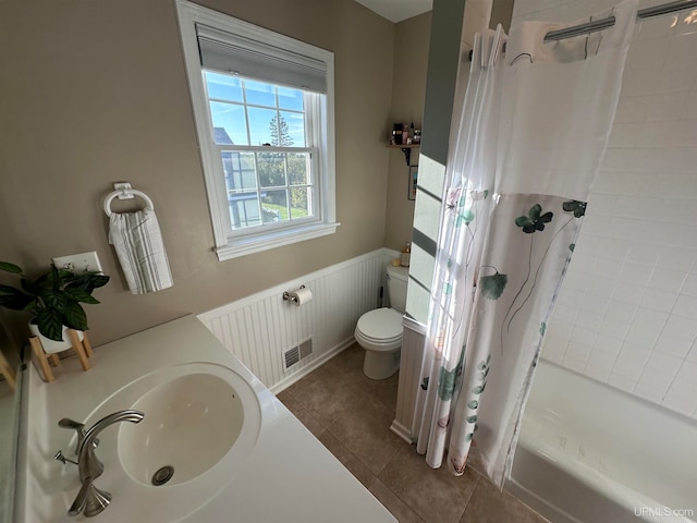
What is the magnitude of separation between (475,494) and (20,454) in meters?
1.73

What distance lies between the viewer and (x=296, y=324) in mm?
1938

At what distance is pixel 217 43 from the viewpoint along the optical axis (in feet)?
4.09

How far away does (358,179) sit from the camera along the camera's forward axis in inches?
82.0

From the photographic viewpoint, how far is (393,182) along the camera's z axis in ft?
7.54

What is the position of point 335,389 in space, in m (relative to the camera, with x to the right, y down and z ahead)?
(-0.09, 0.93, 1.99)

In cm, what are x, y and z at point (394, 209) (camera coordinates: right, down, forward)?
(40, -44, 235)

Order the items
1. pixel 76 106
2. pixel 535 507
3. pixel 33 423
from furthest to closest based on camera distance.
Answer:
pixel 535 507, pixel 76 106, pixel 33 423

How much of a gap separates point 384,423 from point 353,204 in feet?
4.97

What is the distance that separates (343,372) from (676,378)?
1.85 metres

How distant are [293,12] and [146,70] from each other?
836 millimetres

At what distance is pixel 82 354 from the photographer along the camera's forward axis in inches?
39.9

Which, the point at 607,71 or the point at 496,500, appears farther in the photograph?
the point at 496,500

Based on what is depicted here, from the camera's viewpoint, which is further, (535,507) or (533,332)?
(535,507)

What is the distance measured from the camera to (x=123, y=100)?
106cm

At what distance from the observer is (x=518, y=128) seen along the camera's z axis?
93cm

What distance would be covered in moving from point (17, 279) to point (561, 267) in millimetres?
1927

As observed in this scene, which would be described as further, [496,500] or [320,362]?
[320,362]

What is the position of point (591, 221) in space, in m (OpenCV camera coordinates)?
(1.28, -0.21, 1.44)

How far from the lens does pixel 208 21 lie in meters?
1.19

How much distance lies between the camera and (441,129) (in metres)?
1.09

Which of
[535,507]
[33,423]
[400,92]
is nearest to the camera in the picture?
[33,423]

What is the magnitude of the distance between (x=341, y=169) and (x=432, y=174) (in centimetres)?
92
